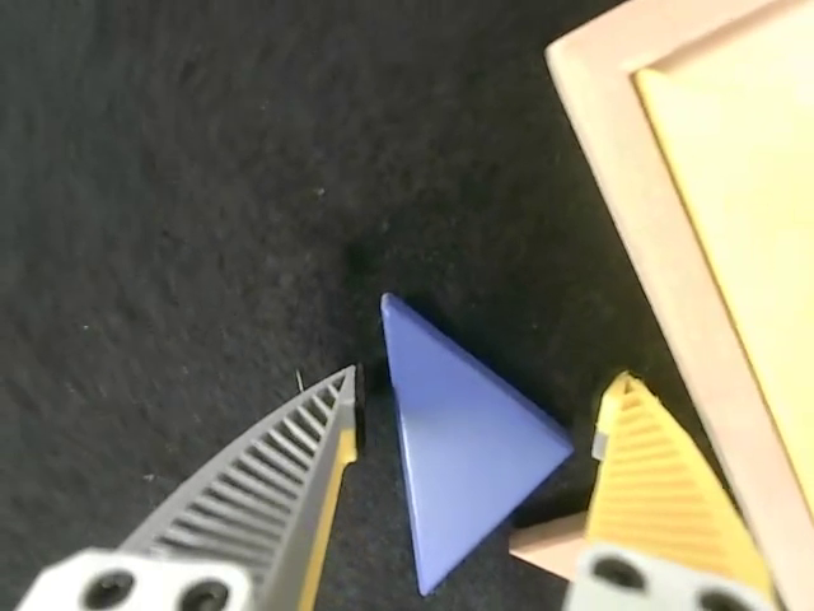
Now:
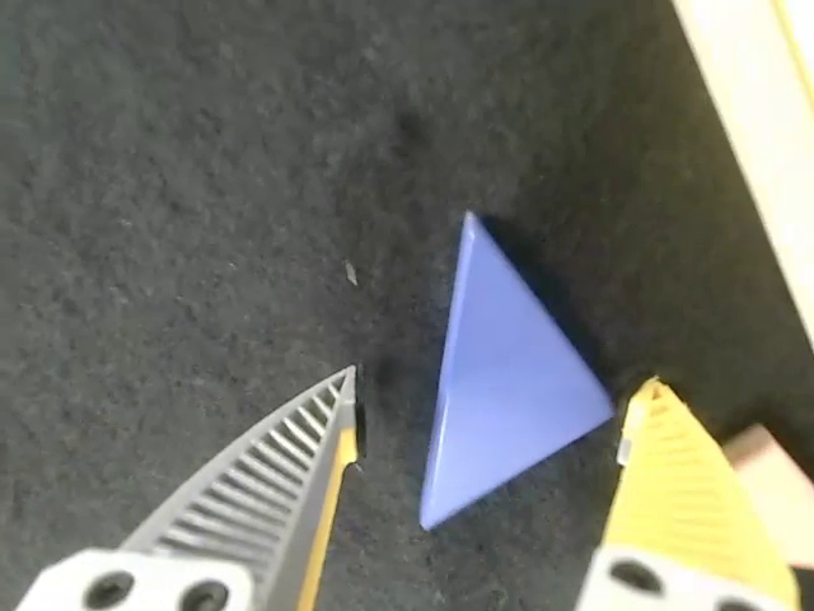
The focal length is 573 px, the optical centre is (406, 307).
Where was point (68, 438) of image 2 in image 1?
[34, 511]
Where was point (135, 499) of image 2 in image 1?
hidden
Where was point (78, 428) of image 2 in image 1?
[44, 502]
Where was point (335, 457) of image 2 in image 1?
on the gripper
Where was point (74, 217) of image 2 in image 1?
[49, 303]
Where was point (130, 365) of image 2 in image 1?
[97, 447]
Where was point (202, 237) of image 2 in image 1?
[173, 331]
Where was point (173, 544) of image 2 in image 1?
on the gripper
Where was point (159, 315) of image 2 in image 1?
[128, 400]
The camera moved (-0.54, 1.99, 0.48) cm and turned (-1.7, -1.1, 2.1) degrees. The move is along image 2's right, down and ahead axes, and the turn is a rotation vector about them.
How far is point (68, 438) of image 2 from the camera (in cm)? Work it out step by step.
Same point in image 1: (34, 511)
Lens distortion: small
Corrected for the turn = (34, 511) rotated by (1.7, 1.1, -2.1) degrees = (60, 503)
Parallax in y = 503 − 438 = 65 px
Pixels from centre = 503 − 307 = 196 px
Depth = (focal length × move down − pixels from centre × move ahead) / parallax = (573 × 1.99 − 196 × 0.48) / 65 = (1140.27 − 94.08) / 65 = 1046.19 / 65 = 16.1 cm
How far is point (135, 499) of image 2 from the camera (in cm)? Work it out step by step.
Same point in image 1: hidden, so can't triangulate
Depth ≈ 16.0 cm
